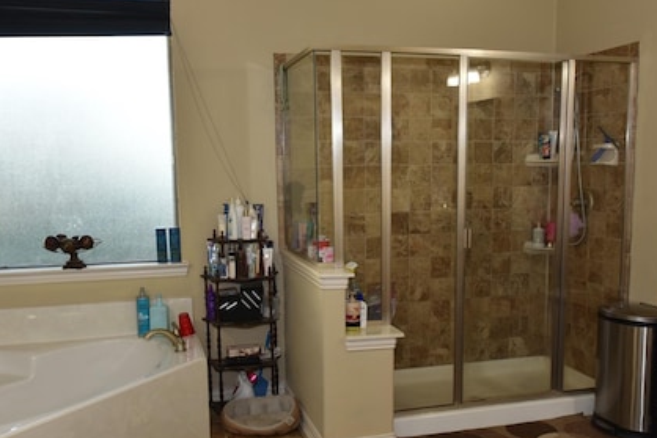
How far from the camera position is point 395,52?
11.0ft

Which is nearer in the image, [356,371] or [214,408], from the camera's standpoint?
[356,371]

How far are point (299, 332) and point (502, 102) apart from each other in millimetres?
1664

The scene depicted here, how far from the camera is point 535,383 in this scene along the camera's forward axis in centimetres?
381

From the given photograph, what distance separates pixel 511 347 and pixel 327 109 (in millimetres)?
1764

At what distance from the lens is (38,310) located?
12.2ft

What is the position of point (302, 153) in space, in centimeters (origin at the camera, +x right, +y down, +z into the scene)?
(-14, -35, 363)

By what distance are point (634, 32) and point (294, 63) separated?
184 cm

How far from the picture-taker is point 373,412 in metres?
3.26

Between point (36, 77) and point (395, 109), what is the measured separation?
1990mm

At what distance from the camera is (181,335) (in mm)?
3747

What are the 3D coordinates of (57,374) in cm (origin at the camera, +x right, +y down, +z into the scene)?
(-144, 82, 354)

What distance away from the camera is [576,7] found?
4.19 metres

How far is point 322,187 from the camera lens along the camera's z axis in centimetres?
340

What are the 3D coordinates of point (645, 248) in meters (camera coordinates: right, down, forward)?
(1.71, 0.16, 3.61)

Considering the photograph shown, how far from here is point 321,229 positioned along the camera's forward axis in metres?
3.41

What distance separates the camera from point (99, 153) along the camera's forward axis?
389cm

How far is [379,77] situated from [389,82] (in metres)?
0.06

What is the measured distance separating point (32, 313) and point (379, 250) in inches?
76.6
